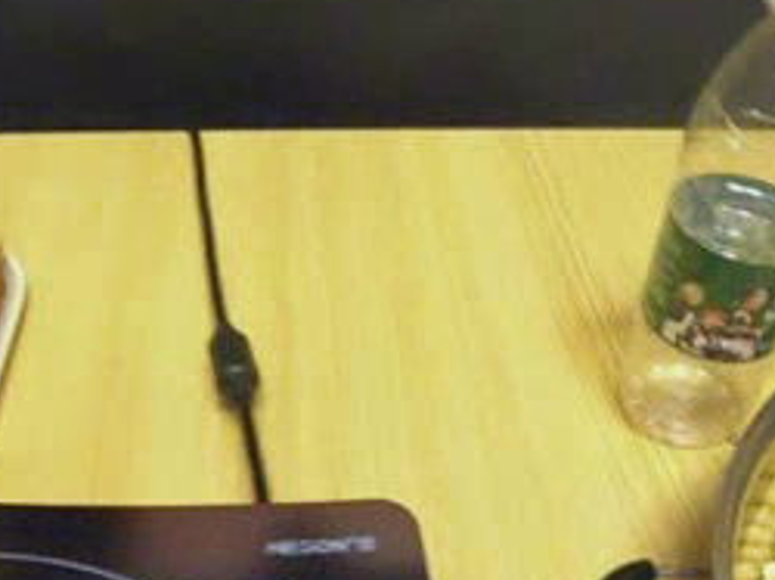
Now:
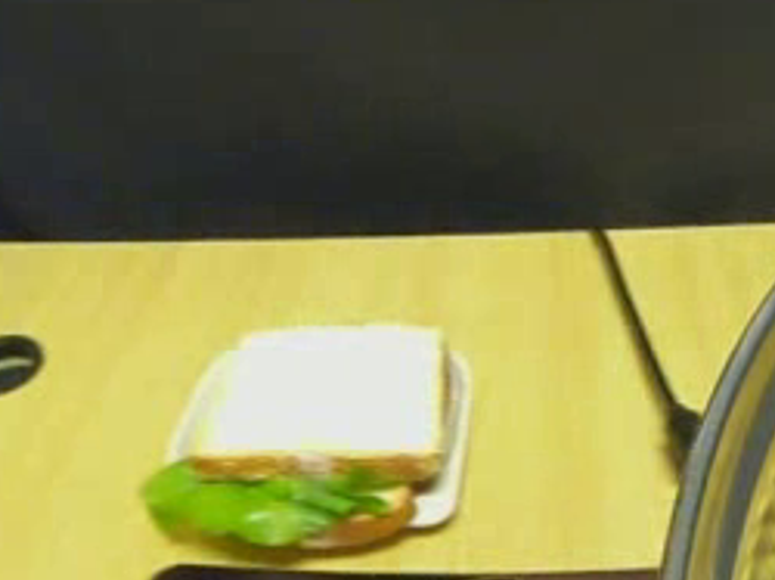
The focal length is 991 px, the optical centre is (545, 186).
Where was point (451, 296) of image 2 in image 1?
[30, 199]
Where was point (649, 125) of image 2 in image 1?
[254, 30]
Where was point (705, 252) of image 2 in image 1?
[301, 158]
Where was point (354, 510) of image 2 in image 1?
out of view
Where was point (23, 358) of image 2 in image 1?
out of view
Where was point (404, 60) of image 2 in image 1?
out of view
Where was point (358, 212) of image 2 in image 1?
out of view
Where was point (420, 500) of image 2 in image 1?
out of view
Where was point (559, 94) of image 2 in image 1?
out of view
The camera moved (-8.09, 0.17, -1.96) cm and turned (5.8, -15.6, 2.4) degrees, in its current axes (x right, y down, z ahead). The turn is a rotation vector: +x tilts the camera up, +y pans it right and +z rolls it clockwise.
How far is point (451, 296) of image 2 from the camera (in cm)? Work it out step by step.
In image 1: (30, 199)
Lens distortion: too large to triangulate
Estimated depth ≈ 51.9 cm
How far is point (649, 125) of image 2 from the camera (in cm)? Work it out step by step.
In image 1: (254, 30)
Lens distortion: too large to triangulate
Estimated depth ≈ 61.0 cm
